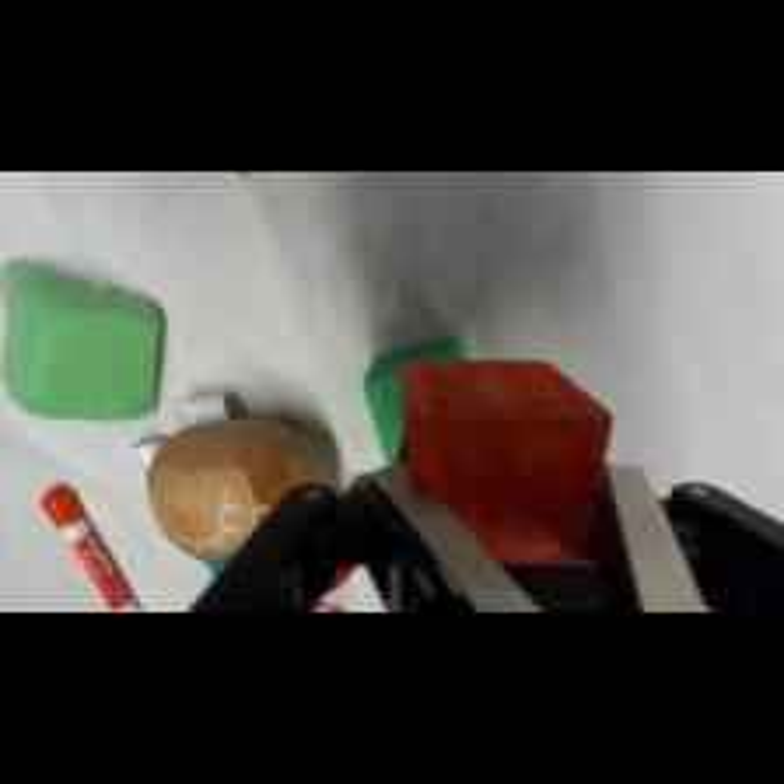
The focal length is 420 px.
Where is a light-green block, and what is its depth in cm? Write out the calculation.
Position in the image: (75, 348)
Edge pixels: (84, 285), (84, 418)
Apparent size = 418 − 285 = 133 px
True size ≈ 7.9 cm
Depth = focal length × true size / apparent size = 420 × 7.9 / 133 = 24.9 cm
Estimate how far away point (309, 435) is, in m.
0.286
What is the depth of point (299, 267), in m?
0.253
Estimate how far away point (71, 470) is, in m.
0.307
